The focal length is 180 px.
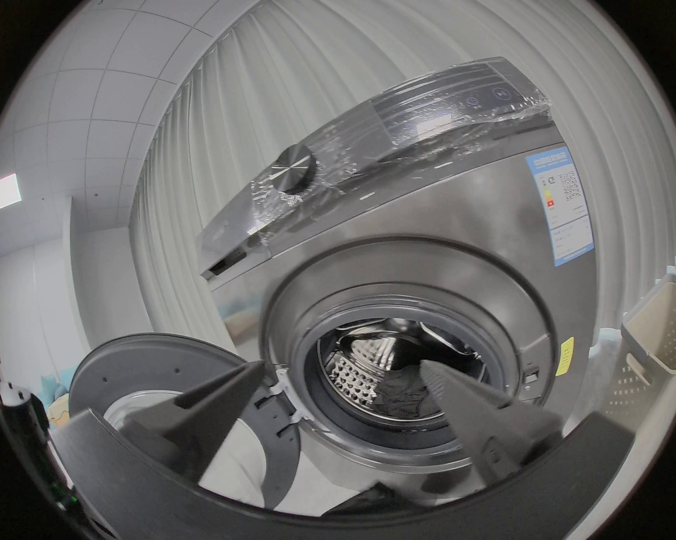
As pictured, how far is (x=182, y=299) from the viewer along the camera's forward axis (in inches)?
50.65

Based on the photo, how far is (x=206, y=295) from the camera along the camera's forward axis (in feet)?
3.506

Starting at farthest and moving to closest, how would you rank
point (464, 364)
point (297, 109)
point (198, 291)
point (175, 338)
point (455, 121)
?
point (198, 291) > point (297, 109) > point (464, 364) > point (175, 338) > point (455, 121)

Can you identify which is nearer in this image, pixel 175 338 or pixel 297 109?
pixel 175 338

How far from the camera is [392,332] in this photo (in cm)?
51.1

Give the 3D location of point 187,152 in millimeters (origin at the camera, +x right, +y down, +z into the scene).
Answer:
(-1088, -845, 929)

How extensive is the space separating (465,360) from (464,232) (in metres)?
0.467

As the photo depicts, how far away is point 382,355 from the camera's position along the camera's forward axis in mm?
537

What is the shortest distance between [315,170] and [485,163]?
0.563 feet

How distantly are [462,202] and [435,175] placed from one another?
0.035 m

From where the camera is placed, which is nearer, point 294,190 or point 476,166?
point 476,166

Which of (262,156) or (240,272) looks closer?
(240,272)

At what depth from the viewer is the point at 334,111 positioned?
64.2 centimetres

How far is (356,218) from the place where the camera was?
18.4 cm

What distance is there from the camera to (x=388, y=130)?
0.488 ft

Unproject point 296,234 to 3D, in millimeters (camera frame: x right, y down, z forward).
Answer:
(-51, -43, 215)

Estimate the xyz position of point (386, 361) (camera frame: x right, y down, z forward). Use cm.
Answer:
(14.8, 28.7, 52.8)

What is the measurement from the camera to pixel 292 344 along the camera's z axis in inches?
10.81

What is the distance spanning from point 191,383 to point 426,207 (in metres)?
0.384

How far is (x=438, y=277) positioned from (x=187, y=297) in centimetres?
173.7

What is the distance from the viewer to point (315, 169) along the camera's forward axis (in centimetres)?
18.5

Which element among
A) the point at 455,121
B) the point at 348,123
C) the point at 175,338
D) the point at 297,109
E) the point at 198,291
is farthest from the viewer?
the point at 198,291

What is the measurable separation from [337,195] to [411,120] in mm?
108
